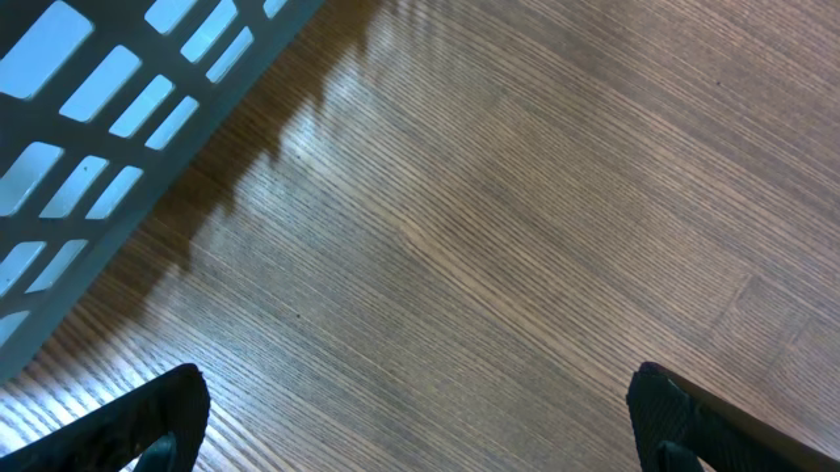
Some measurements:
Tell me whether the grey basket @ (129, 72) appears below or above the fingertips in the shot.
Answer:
Above.
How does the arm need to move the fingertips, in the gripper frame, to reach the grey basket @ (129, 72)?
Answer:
Left 0.095 metres / up 0.060 metres / forward 0.077 metres.
